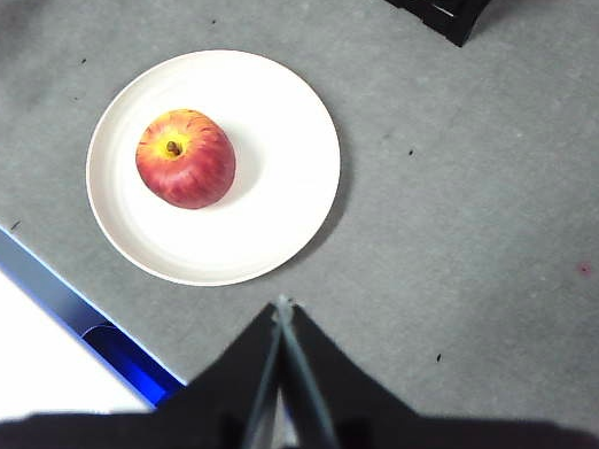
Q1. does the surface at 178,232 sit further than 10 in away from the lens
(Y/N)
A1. Y

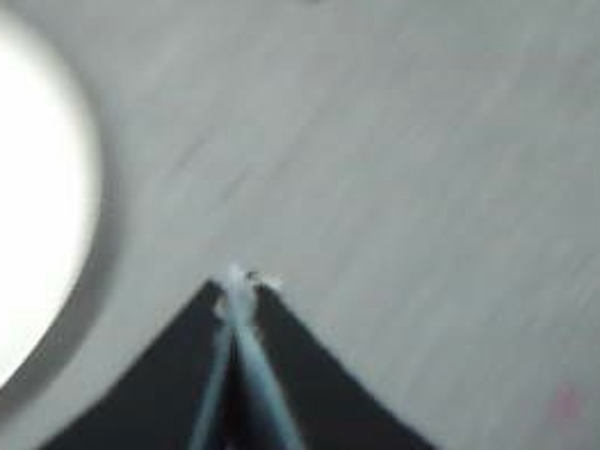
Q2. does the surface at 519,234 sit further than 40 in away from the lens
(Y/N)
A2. N

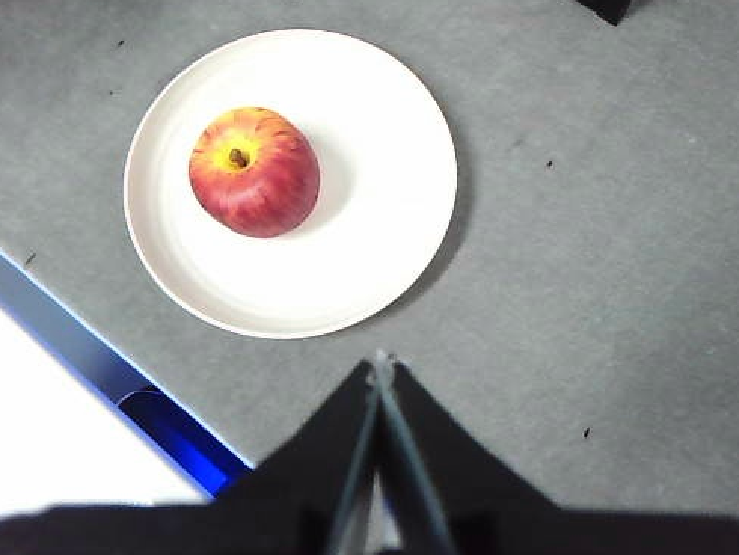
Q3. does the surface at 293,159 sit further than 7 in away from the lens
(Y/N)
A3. Y

